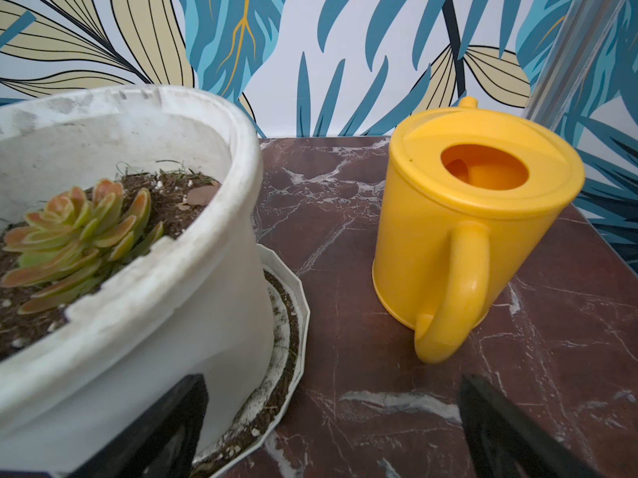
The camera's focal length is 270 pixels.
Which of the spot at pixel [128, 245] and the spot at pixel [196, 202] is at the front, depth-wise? The spot at pixel [128, 245].
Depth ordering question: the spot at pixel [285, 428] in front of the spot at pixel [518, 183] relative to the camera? No.
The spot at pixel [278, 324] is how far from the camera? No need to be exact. Approx. 8in.
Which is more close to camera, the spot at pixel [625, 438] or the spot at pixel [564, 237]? The spot at pixel [625, 438].
